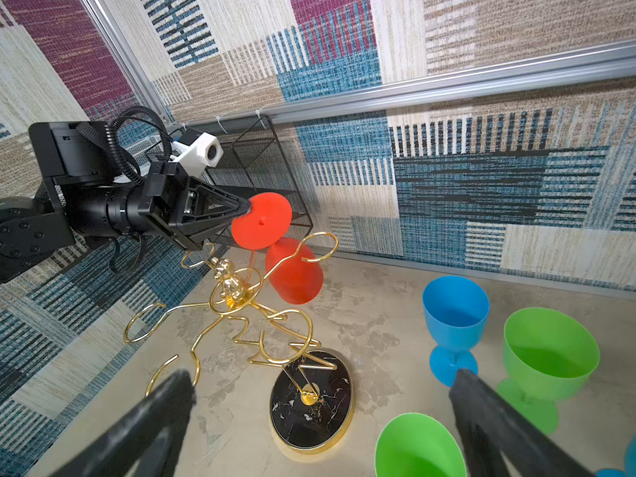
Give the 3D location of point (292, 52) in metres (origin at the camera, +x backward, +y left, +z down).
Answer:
(-0.499, 0.047, -0.325)

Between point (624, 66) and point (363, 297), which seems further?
point (363, 297)

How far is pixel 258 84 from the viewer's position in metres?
0.58

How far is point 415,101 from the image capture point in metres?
0.41

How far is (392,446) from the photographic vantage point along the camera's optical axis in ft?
0.97

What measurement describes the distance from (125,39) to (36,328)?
2.196 feet

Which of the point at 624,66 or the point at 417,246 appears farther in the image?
the point at 417,246

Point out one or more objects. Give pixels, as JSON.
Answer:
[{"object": "wine glass rack", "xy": [311, 400]}, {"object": "red wine glass", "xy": [293, 272]}]

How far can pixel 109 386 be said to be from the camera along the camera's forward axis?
66.1 cm

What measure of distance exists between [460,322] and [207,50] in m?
0.70

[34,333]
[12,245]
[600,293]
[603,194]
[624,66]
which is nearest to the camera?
[12,245]

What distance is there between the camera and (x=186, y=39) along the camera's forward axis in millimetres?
583

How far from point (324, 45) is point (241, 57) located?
0.635ft

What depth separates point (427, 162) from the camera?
522 millimetres

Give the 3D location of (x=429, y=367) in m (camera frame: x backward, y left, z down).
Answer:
(-0.472, -0.197, 0.212)

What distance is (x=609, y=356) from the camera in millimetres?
408

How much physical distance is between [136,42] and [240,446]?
2.837ft

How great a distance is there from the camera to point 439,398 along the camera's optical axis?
17.13 inches
